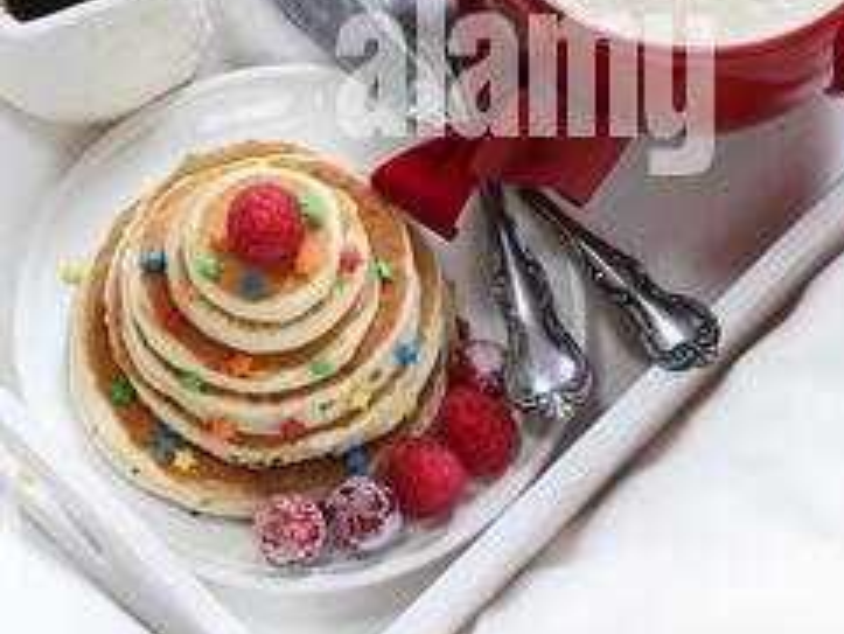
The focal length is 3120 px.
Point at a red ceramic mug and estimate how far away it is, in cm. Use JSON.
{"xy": [831, 43], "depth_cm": 87.1}
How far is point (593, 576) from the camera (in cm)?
88.9
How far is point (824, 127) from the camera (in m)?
0.949
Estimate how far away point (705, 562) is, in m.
0.883
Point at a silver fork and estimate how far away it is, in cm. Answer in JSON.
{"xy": [516, 264], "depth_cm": 92.7}
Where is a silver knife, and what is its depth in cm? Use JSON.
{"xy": [597, 257], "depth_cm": 92.5}
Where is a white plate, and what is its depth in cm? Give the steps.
Position in the image: (127, 180)
Endpoints: (120, 124), (429, 558)
Size in pixels = sqrt((429 - 120)^2 + (558 - 124)^2) = 533 px
Actual size: about 16.0 cm
Distance from the camera = focal length * actual size / size in pixels = 3120 * 16.0 / 533 = 93.7 cm
